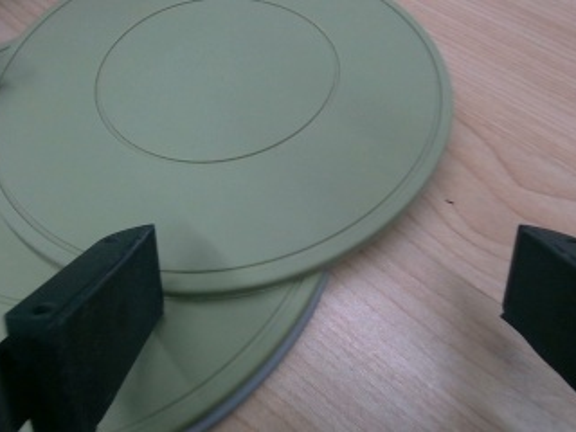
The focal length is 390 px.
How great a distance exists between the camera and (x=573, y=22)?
0.534 ft

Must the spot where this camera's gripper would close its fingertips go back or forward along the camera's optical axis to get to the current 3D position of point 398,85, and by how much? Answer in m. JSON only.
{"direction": "forward", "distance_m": 0.019}

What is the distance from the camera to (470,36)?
16.1 cm

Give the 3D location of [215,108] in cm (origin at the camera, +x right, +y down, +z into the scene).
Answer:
(-2.2, -3.2, 11.8)

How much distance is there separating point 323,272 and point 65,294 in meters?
0.07

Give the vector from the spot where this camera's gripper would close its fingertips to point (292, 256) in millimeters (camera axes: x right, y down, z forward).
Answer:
(-11, 5, -5)

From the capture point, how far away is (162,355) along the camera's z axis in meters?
0.09

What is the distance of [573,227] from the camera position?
11.8cm

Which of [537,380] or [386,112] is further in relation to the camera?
[386,112]

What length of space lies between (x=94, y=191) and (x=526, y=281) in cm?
11.0

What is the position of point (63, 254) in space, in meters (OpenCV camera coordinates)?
(-0.053, 0.009, 0.095)

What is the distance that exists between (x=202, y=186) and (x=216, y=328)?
0.137 feet

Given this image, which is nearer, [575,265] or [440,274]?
[575,265]

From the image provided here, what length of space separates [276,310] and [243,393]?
22 mm

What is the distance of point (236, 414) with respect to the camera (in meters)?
0.10

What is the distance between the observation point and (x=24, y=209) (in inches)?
3.98

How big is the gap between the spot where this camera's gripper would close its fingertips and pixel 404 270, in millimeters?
24

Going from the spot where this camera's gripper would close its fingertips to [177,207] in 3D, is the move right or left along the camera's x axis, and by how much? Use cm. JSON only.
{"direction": "left", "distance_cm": 4.4}

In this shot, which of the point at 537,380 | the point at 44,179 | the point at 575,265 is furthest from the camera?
the point at 44,179

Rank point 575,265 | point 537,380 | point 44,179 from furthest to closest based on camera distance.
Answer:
point 44,179, point 537,380, point 575,265

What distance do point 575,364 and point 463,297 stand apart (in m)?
0.04

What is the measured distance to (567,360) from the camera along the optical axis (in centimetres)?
7.0

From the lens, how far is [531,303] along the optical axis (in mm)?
78

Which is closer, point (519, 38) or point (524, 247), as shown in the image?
point (524, 247)

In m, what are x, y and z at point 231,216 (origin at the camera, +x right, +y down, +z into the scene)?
(-0.016, 0.000, 0.113)

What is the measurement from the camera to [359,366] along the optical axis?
103mm

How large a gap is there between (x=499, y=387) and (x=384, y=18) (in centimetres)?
12.9
